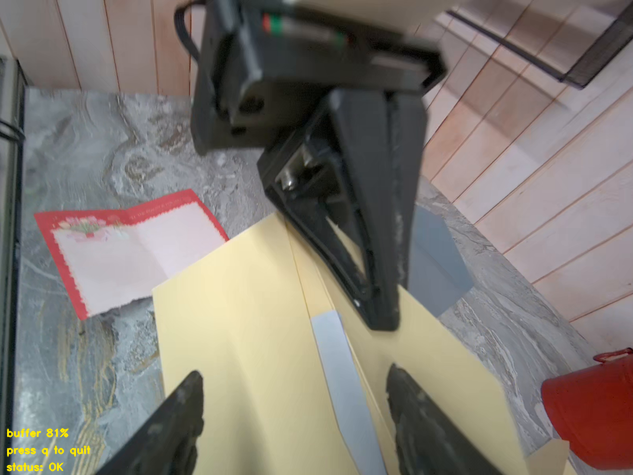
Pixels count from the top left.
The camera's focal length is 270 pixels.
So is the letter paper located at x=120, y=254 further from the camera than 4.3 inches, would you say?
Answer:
Yes
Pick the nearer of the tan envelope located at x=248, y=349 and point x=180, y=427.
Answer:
Point x=180, y=427
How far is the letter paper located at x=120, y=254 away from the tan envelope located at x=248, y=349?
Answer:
8.7 inches
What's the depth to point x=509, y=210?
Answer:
22.1 inches
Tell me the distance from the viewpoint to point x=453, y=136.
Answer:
24.6 inches
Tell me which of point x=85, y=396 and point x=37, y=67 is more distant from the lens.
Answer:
Point x=37, y=67
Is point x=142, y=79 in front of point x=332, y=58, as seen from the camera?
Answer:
No
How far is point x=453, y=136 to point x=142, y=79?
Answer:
26.4 inches
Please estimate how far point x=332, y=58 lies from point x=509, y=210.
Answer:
24.0 inches
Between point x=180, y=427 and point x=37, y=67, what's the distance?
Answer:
25.2 inches
